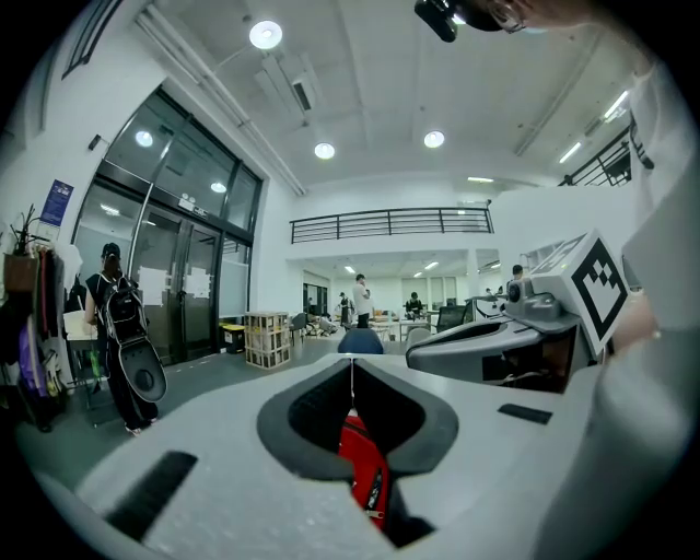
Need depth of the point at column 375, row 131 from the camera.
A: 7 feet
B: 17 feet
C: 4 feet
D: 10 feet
D: 10 feet
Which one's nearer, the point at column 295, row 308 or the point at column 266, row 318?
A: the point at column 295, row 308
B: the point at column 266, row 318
B: the point at column 266, row 318
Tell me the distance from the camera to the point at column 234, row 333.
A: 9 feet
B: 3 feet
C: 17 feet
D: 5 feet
A: 9 feet
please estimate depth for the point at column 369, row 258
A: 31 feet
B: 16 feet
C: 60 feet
B: 16 feet
